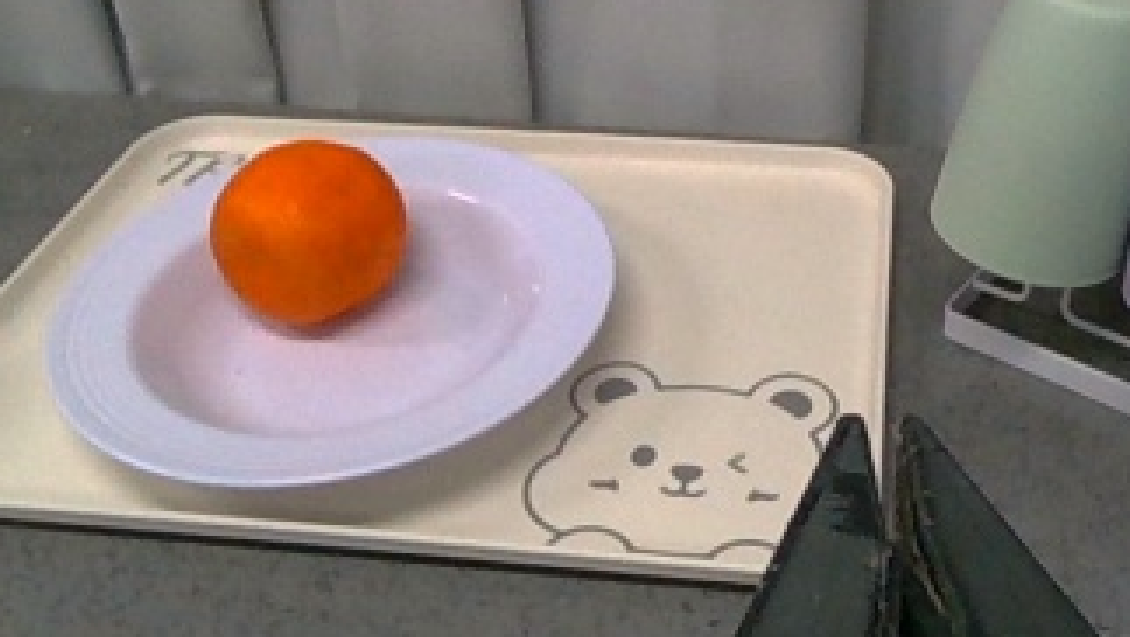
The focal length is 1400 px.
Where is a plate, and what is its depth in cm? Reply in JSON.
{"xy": [211, 397], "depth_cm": 54.8}
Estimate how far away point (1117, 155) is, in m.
0.489
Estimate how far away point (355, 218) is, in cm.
56.0
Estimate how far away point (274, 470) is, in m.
0.469
